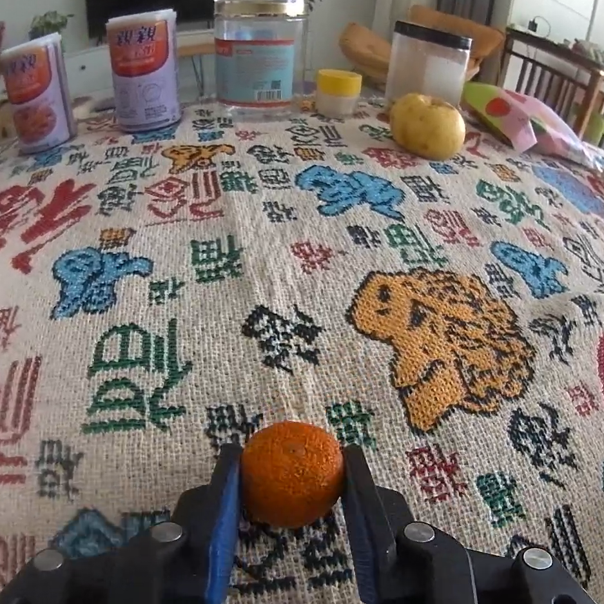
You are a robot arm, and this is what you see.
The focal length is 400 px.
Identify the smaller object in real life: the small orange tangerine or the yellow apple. small orange tangerine
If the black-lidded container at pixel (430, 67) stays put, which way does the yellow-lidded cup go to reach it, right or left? right
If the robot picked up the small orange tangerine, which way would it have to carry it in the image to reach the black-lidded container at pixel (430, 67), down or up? up
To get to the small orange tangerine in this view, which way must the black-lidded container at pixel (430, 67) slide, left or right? left
